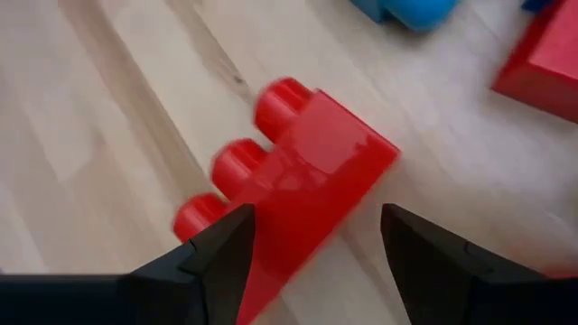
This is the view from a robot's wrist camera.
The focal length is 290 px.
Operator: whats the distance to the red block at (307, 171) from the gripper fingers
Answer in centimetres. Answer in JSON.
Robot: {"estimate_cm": 1.7}
